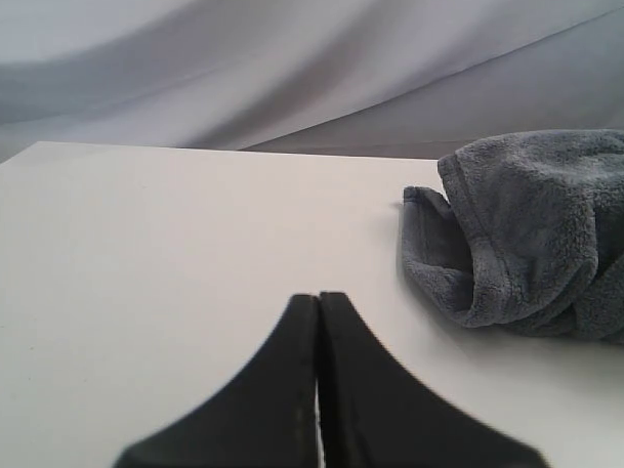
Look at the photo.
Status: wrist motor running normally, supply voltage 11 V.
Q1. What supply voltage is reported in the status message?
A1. 11 V

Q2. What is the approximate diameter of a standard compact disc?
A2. A standard compact disc is approximately 12 centimetres in diameter.

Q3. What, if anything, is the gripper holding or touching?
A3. Nothing

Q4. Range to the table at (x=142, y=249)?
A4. 47.2 centimetres.

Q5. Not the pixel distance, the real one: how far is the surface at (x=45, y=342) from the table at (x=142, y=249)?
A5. 12.4 centimetres.

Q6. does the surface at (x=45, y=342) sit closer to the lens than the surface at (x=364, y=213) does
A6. Yes.

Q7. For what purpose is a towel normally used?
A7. Drying things

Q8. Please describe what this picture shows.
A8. The picture shows a crumpled dark grey cloth lying on a plain, light-coloured tabletop in front of a pale grey backdrop, with a dark gripper in the foreground.

